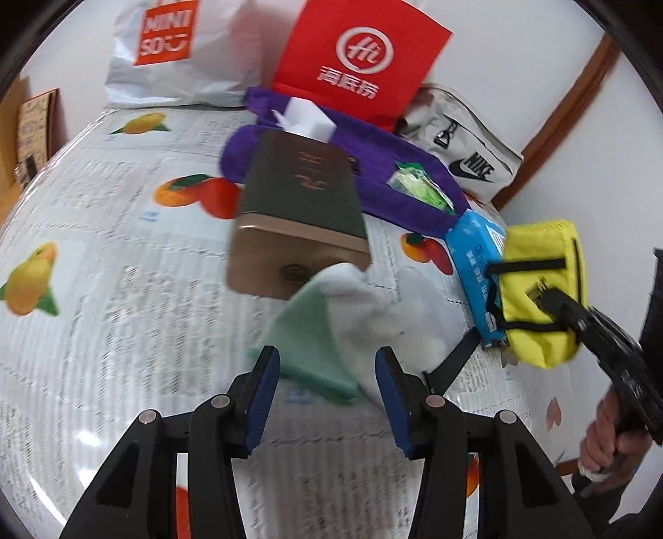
Input: Identify whichever of pixel [109, 289] and pixel [493, 230] lies farther from the camera.
Output: pixel [493, 230]
Input: Say whether pixel [348, 251] is located less than 8 centimeters from the camera that shot this.
Output: no
Input: What depth does the camera see pixel [391, 290] at?
Output: 22.1 centimeters
